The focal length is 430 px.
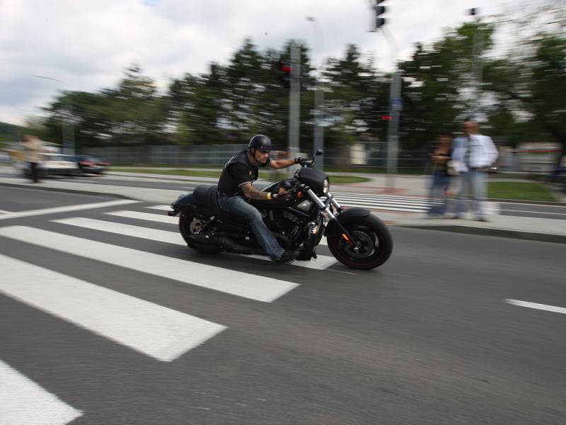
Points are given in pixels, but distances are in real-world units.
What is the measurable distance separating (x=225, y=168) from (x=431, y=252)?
3234mm

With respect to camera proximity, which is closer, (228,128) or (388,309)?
(388,309)

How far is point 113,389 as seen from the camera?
8.23ft

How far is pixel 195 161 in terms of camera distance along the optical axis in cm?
4359

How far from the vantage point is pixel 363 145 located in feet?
113

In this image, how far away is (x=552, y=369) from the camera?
2803mm

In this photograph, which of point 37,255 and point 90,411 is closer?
point 90,411

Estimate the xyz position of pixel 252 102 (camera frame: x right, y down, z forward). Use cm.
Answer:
(-321, -1174, 4566)

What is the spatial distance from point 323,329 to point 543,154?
28899mm

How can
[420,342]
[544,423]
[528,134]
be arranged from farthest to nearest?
[528,134] > [420,342] > [544,423]

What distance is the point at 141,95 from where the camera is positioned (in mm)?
55281

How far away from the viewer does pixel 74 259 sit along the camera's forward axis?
5.42 m

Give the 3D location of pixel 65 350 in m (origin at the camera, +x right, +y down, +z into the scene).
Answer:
(-1.52, 0.96, 2.98)

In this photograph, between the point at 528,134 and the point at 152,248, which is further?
the point at 528,134

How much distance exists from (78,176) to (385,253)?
21.4 meters

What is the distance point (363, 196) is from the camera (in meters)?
14.8

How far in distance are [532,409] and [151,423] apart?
2060mm

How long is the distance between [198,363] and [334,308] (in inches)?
58.4

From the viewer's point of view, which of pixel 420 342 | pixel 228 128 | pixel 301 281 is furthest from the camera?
pixel 228 128

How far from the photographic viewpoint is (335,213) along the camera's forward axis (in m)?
5.16

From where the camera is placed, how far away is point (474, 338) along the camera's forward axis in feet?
10.7

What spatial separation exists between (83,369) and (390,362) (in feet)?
6.55

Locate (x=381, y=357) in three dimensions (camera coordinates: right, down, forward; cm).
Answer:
(68, 99, 294)
